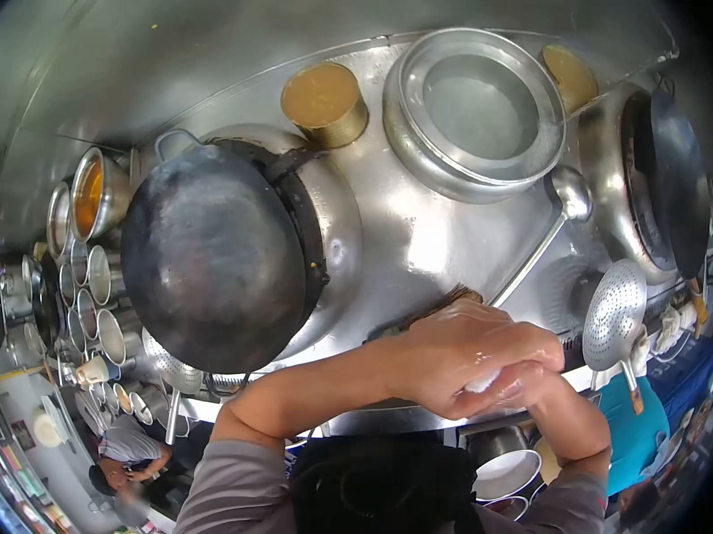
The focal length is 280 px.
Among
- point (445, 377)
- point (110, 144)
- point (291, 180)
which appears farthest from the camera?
point (110, 144)

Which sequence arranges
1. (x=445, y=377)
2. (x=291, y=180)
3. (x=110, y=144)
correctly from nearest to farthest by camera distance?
(x=445, y=377) < (x=291, y=180) < (x=110, y=144)

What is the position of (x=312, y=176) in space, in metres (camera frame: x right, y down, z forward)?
(-0.078, -0.165, 0.476)

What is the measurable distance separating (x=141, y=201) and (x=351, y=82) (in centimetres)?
50.6

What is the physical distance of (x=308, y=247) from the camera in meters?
0.47

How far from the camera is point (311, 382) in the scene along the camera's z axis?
0.25 m

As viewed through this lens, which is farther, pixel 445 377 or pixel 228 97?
pixel 228 97

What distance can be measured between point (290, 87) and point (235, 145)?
164 millimetres

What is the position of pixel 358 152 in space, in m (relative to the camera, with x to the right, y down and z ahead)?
(0.007, -0.258, 0.580)

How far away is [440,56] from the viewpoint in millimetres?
391

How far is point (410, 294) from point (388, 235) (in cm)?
13.5

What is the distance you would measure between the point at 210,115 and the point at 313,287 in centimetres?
59.5

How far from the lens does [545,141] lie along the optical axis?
0.37 meters

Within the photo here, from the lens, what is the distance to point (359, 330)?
599 millimetres

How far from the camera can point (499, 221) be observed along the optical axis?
0.54 metres

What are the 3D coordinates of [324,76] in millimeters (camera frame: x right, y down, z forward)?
(-56, -376, 443)

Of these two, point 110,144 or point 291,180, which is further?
point 110,144

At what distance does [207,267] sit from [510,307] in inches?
26.92

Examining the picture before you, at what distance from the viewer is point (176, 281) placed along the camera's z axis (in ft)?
1.80

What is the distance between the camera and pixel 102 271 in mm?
617

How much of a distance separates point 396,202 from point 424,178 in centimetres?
70.4

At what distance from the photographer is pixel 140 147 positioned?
2.120 ft

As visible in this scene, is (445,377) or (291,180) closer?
(445,377)
